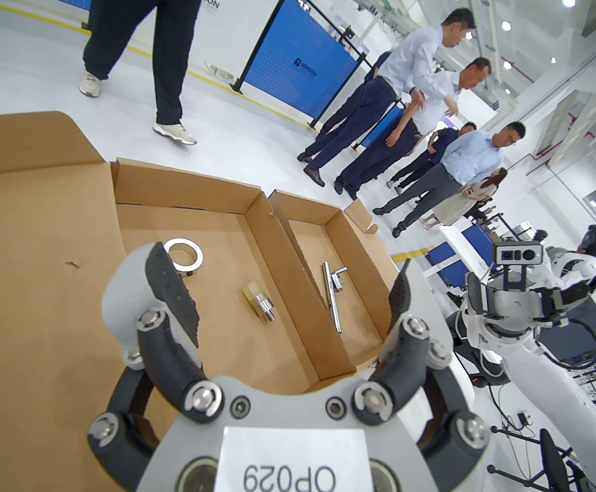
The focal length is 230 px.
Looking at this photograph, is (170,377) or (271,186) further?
(271,186)

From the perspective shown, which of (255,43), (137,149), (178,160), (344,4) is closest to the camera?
(137,149)

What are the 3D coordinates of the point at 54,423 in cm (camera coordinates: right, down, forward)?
(-14.9, 10.9, 11.4)

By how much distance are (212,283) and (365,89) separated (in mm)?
2168

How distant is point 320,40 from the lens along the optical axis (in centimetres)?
252.7

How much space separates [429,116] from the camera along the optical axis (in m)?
2.122

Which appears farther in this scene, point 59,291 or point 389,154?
point 389,154

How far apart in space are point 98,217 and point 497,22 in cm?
641.5

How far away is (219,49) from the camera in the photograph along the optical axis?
2.134 metres

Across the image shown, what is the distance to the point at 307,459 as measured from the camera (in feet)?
0.155

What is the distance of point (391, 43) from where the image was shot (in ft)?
12.276

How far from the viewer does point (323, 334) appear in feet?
1.030

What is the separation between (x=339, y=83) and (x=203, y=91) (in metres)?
2.028

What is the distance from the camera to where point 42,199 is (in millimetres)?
179

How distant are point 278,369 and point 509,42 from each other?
6666mm

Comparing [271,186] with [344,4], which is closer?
[271,186]

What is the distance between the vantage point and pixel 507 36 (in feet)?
12.426

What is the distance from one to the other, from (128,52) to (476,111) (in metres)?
7.193

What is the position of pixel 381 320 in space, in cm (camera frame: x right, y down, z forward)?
(17.5, 15.4, 47.6)

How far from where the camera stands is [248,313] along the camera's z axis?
0.307 m

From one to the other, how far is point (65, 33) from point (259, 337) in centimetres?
230.5

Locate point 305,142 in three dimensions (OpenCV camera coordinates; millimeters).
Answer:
(100, -1358, 2978)

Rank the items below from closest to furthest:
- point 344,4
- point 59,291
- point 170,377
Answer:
point 170,377 < point 59,291 < point 344,4
